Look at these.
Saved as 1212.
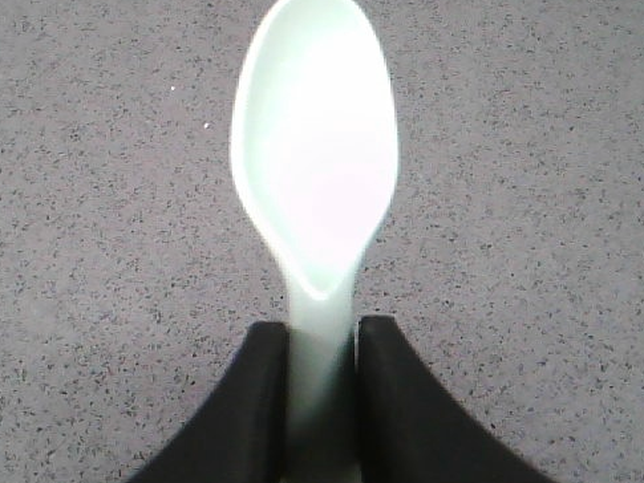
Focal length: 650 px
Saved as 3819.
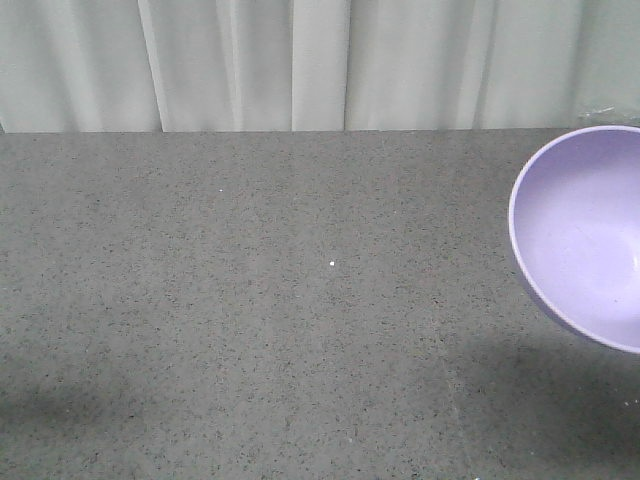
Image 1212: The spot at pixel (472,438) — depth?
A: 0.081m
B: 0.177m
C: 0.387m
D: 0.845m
A: 0.081m
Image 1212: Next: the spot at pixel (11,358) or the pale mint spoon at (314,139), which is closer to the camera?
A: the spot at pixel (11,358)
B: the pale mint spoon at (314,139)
B: the pale mint spoon at (314,139)
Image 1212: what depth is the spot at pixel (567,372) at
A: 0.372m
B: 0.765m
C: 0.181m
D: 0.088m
A: 0.372m
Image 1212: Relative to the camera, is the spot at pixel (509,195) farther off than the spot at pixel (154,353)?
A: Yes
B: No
A: Yes
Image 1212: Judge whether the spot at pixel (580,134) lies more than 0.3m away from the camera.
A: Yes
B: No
A: Yes
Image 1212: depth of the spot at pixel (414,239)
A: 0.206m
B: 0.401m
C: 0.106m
B: 0.401m
